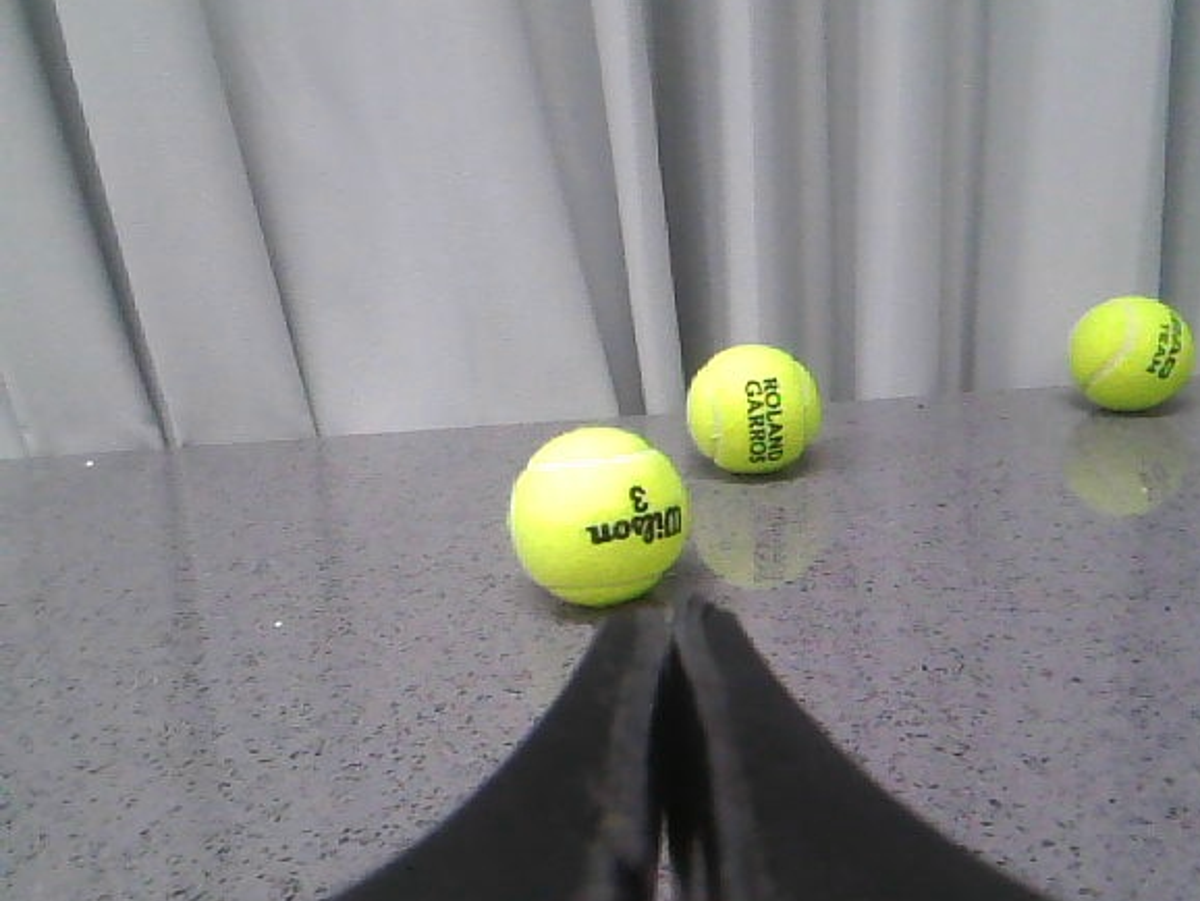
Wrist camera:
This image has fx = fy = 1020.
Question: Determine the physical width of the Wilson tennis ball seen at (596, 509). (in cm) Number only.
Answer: 6.6

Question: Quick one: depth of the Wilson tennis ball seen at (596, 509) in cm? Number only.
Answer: 36.1

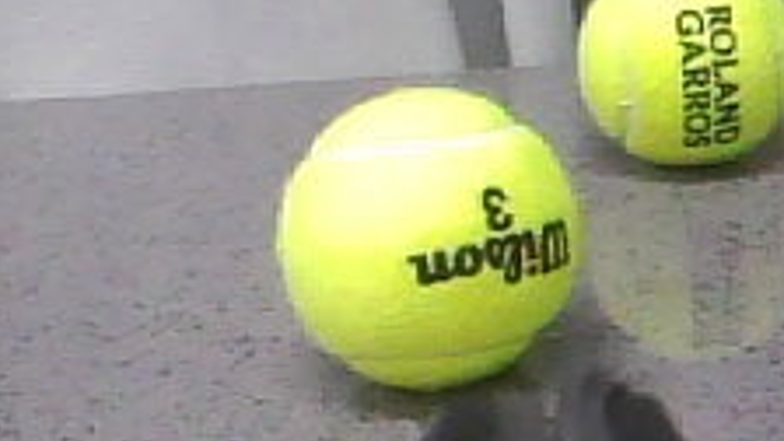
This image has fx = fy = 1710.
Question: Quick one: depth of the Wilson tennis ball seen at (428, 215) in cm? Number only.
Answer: 36.1

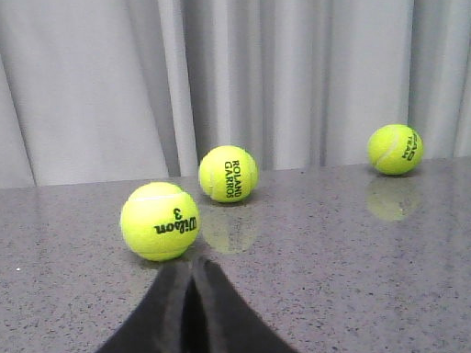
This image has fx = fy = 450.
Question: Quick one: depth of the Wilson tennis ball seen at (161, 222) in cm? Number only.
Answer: 36.1

